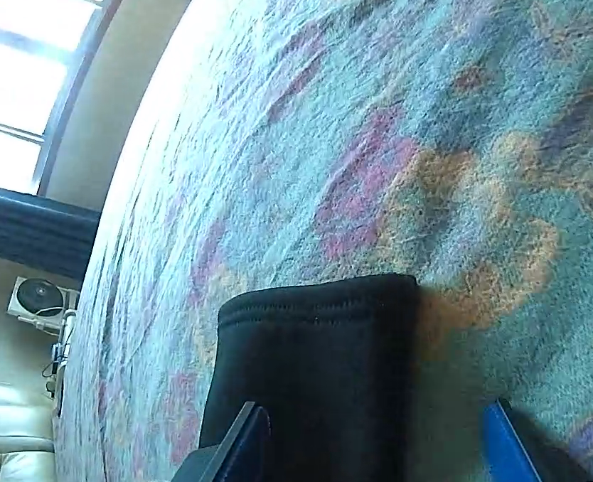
**Camera-to-pixel <515, 264> range? Reply in plain English.**
It's 3.6 inches away.

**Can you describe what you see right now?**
A piece of black fabric with a stitched hem lies on a multicoloured patterned blanket, with a window and part of a room visible to the left.

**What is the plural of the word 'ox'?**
Oxen

**the black pant leg at <310, 407> or pixel <505, 446> nearer to camera
Reply in plain English.**
Pixel <505, 446> sits closer.

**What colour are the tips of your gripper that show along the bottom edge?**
Blue and black

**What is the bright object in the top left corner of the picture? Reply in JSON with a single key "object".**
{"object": "window"}

**Tell me the distance between pixel <515, 264> and the black pant leg at <310, 407>. Reply in plain English.**
About 2.6 inches apart.

